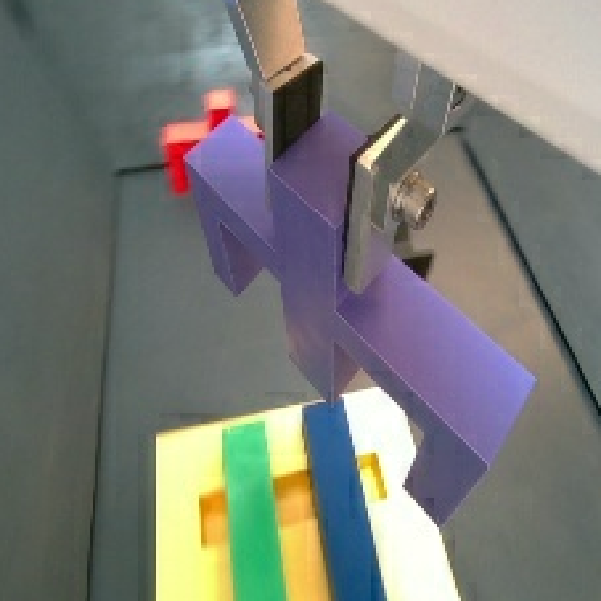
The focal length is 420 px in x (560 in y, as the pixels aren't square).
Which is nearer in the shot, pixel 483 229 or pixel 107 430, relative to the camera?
pixel 107 430

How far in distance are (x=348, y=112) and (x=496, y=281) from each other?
0.966 ft

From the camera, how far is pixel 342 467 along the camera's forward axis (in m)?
0.337

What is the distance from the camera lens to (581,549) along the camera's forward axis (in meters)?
0.387

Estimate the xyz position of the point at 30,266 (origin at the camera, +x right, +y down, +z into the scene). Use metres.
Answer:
(-0.286, -0.027, 0.435)

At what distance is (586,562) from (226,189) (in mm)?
420

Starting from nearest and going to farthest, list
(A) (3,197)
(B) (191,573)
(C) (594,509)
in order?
(B) (191,573) < (C) (594,509) < (A) (3,197)

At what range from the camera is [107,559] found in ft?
1.222

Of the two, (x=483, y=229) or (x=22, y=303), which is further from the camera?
(x=483, y=229)

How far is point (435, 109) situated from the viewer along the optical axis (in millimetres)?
103

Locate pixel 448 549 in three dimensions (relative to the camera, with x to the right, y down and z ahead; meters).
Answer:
(0.139, 0.175, 0.384)

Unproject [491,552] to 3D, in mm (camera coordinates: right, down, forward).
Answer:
(179, 177, 384)

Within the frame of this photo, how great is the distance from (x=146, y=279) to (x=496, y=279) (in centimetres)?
45.1

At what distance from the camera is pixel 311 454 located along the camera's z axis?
343 mm

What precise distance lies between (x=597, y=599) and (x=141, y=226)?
0.595m

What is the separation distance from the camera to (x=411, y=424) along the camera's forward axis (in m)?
0.440

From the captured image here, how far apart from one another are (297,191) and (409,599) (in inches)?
11.12

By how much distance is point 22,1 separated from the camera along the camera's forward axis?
56.9 cm

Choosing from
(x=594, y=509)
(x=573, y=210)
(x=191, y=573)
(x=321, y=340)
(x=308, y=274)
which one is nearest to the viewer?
(x=308, y=274)

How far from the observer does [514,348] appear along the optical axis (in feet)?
1.608

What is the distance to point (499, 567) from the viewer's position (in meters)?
0.378

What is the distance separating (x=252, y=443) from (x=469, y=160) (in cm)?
50.3

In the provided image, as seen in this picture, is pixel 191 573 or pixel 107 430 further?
pixel 107 430
